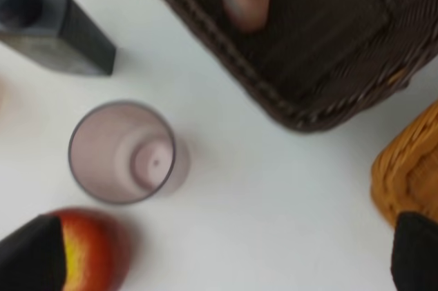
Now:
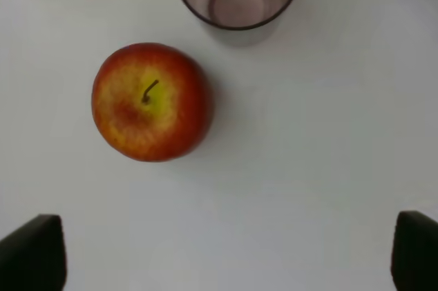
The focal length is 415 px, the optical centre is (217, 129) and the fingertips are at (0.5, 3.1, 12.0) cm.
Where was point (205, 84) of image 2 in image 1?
[117, 243]
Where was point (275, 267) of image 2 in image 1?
out of view
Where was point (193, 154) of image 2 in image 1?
out of view
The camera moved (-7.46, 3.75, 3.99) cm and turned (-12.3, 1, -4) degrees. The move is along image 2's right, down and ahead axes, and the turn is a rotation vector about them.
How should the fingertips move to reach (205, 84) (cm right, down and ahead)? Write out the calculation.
Match in image 1: (117, 243)
Lens distortion: small
Without the rotation = (117, 243) rotated by (12.3, -1, 4) degrees = (108, 144)
Parallax in x = 108 - 205 = -97 px
Pixels from centre = 108 - 217 = -109 px
Depth = (focal length · move right - pixels from centre · move ahead) / parallax = (415 · (-7.46) - (-109) · 3.99) / (-97) = (-3095.9 - (-434.91)) / (-97) = -2660.99 / (-97) = 27.4 cm
Right of the camera = (x - centre x) · depth / focal length = (205 - 217) · 27.4 / 415 = -0.8 cm
Down from the camera = (y - centre y) · depth / focal length = (84 - 129) · 27.4 / 415 = -3.0 cm
From the fingertips = (right, down, depth) - fingertips = (-0.8, -3.0, 27.4) - (0.5, 3.1, 12.0) = (-1.3, -6.1, 15.4) cm
Between the fingers? no
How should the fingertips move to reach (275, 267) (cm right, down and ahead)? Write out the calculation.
Match in image 1: out of view, so can't triangulate
Depth ≈ 33.1 cm
Right of the camera = (x - centre x) · depth / focal length = (275 - 217) · 33.1 / 415 = 4.6 cm
Down from the camera = (y - centre y) · depth / focal length = (267 - 129) · 33.1 / 415 = 11.0 cm
From the fingertips = (right, down, depth) - fingertips = (4.6, 11.0, 33.1) - (0.5, 3.1, 12.0) = (4.1, 7.9, 21.1) cm
Between the fingers? no
